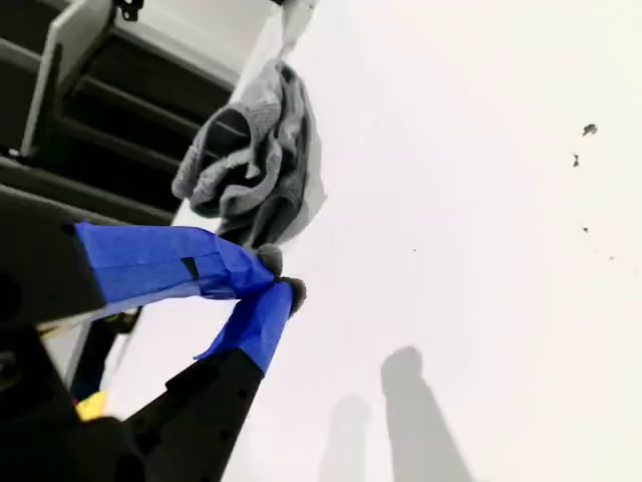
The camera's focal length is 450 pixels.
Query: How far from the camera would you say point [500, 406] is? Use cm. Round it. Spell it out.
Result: twelve centimetres
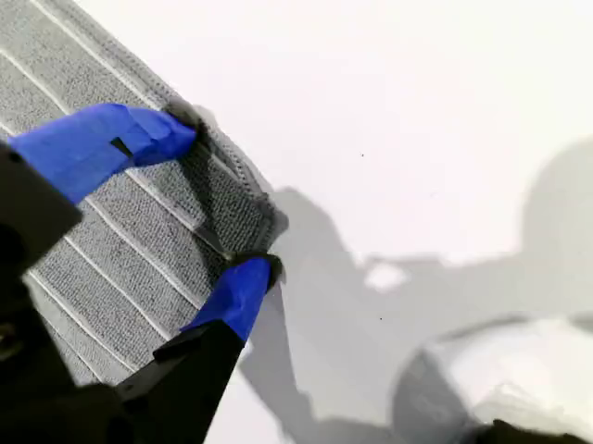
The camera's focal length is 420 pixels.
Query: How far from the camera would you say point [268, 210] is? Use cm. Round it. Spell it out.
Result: thirteen centimetres
